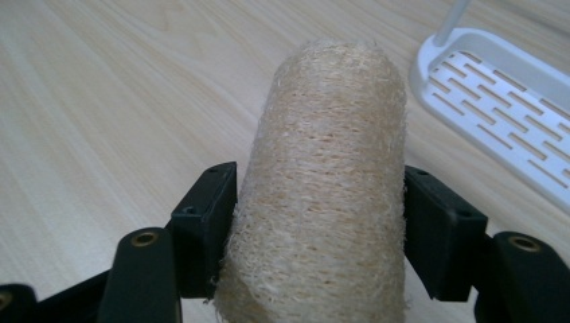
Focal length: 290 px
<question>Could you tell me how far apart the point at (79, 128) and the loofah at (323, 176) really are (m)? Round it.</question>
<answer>About 0.18 meters.</answer>
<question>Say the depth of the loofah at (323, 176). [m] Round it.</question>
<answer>About 0.07 meters.</answer>
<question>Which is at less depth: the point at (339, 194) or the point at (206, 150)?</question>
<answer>The point at (339, 194).</answer>
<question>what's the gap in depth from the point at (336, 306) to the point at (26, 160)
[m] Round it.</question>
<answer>About 0.11 meters.</answer>
